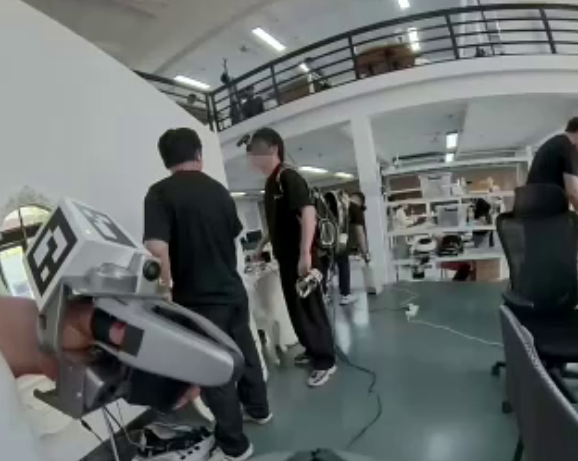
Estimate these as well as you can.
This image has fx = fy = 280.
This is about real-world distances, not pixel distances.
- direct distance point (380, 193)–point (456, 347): 2.4 m
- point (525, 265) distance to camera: 1.2 m
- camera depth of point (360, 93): 3.7 m
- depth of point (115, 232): 0.2 m
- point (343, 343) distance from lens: 2.2 m
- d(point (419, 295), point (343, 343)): 1.5 m
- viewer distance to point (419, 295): 3.1 m
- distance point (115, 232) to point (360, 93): 4.1 m
